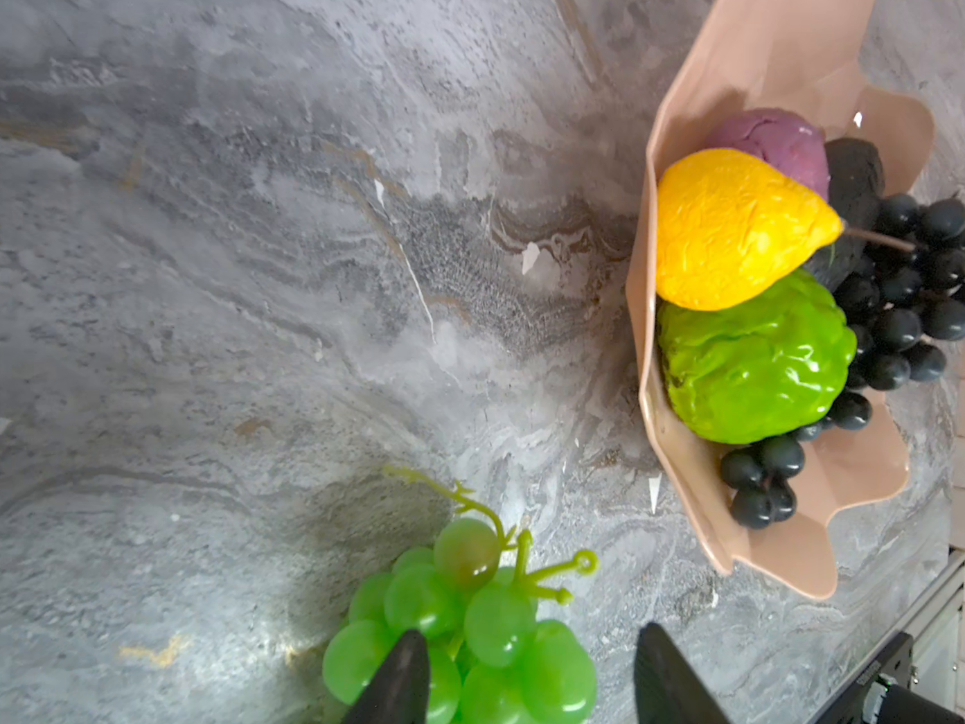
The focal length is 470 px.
Prompt: Suppose the picture is shown in a mirror. Does the lemon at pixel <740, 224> then appear on the right?
Response: No

Prompt: To centre the lemon in the photo, should the lemon be slid right or left, as seen from the camera?
Response: Left

Prompt: Which side of the fruit bowl at pixel <776, 46> do I nudge, left or right, so it ends up closer to the middle of the image?
Response: Right

Prompt: Where should a text box go to avoid covering the fruit bowl at pixel <776, 46>, right or left?
Response: Left

